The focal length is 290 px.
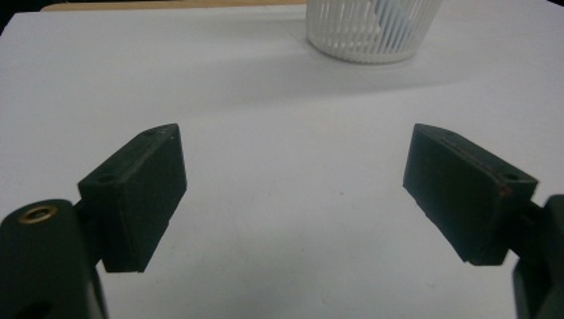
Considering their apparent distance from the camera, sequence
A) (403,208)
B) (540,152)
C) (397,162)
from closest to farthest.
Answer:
(403,208) < (397,162) < (540,152)

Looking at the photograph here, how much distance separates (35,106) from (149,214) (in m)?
0.182

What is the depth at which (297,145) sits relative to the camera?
19.3 centimetres

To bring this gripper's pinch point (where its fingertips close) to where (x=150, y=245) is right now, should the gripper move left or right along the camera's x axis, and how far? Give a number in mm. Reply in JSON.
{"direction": "left", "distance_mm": 40}

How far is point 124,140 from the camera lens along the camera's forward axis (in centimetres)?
17.9

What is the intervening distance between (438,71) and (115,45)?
12.60 inches

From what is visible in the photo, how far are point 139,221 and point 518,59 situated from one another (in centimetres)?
44.2

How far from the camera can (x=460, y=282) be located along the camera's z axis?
0.135 meters

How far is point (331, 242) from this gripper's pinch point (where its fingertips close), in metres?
0.062

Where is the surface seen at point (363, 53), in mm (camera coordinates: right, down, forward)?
(79, -103, 278)

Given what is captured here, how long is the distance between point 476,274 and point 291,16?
347 millimetres

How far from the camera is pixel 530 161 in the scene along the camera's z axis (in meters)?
0.206

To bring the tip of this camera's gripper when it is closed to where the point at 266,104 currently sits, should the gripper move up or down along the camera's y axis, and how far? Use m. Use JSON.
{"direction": "up", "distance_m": 0.038}

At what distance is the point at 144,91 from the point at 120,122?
0.041 m

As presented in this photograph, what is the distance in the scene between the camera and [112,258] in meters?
0.071

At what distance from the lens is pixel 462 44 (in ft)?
1.186

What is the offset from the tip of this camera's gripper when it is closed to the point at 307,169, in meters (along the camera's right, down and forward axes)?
(0.011, 0.011, 0.071)

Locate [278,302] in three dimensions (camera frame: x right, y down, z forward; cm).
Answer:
(-0.2, 6.0, 12.1)

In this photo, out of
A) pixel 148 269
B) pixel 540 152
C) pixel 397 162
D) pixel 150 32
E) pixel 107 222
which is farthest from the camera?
pixel 150 32

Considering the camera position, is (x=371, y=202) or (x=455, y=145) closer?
(x=455, y=145)

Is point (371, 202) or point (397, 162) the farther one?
point (397, 162)

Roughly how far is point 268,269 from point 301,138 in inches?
3.75

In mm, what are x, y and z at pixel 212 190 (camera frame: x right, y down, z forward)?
(-38, 17, 158)

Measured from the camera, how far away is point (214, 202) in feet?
0.501

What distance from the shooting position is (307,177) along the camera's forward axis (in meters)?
0.173

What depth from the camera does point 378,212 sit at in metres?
0.160

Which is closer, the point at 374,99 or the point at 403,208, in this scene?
the point at 403,208
